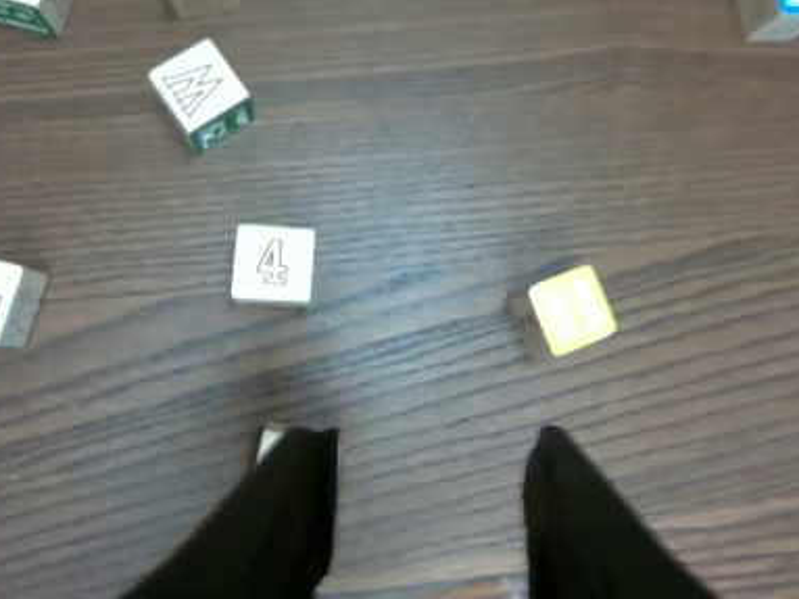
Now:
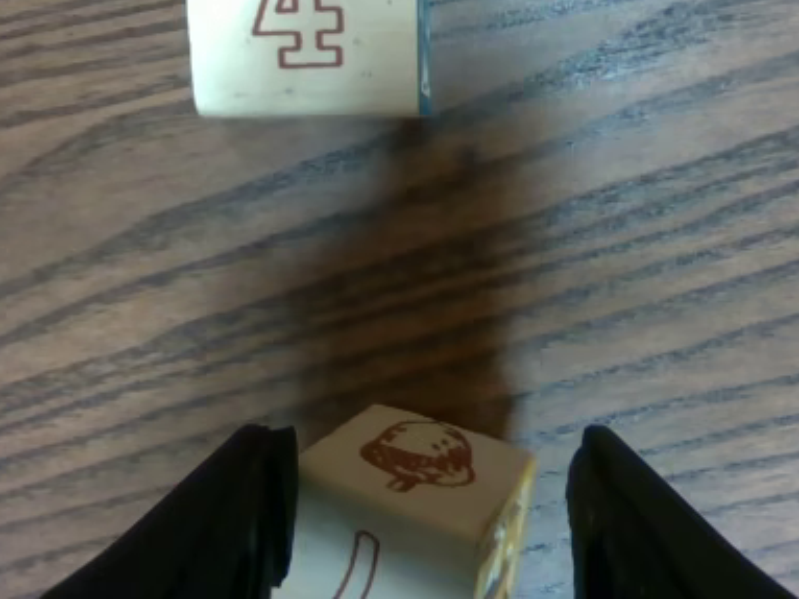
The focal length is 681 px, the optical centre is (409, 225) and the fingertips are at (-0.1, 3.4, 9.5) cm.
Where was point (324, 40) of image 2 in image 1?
[280, 276]
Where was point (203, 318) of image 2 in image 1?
[198, 390]
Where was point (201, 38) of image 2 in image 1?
[238, 270]
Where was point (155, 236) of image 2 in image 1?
[182, 351]
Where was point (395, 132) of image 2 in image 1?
[294, 313]
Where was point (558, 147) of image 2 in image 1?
[358, 323]
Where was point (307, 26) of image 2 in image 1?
[275, 270]
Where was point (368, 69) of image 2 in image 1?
[293, 288]
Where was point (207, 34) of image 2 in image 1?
[241, 269]
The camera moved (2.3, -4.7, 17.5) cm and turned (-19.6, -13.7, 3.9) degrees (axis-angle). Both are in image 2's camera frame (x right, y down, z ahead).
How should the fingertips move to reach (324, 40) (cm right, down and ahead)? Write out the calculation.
Match in image 1: (280, 276)
Lens distortion: small
With the camera's turn undone = (280, 276) rotated by (19.6, 13.7, -3.9) degrees = (440, 42)
Shift in x = 440 − 324 = 116 px
Pixels from centre = 440 − 409 = 31 px
Depth = (focal length × move right − pixels from centre × move ahead) ÷ shift = (681 × 2.3 − 31 × 17.5) ÷ 116 = (1566.3 − 542.5) ÷ 116 = 1023.8 ÷ 116 = 8.8 cm
Right of the camera = (x − centre x) × depth ÷ focal length = (324 − 409) × 8.8 ÷ 681 = -1.1 cm
Down from the camera = (y − centre y) × depth ÷ focal length = (40 − 225) × 8.8 ÷ 681 = -2.4 cm
Offset = (right, down, depth) − fingertips = (-1.1, -2.4, 8.8) − (-0.1, 3.4, 9.5) = (-1.0, -5.8, -0.7) cm
Between the fingers? no
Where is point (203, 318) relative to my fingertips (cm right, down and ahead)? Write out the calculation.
Match in image 1: (198, 390)
Lens distortion: small
With the camera's turn undone = (198, 390) rotated by (19.6, 13.7, -3.9) degrees = (375, 159)
Shift in x = 375 − 203 = 172 px
Pixels from centre = 375 − 409 = -34 px
Depth = (focal length × move right − pixels from centre × move ahead) ÷ shift = (681 × 2.3 − (-34) × 17.5) ÷ 172 = (1566.3 − (-595)) ÷ 172 = 2161.3 ÷ 172 = 12.6 cm
Right of the camera = (x − centre x) × depth ÷ focal length = (203 − 409) × 12.6 ÷ 681 = -3.8 cm
Down from the camera = (y − centre y) × depth ÷ focal length = (318 − 225) × 12.6 ÷ 681 = 1.7 cm
Offset = (right, down, depth) − fingertips = (-3.8, 1.7, 12.6) − (-0.1, 3.4, 9.5) = (-3.7, -1.7, 3.1) cm
Between the fingers? no
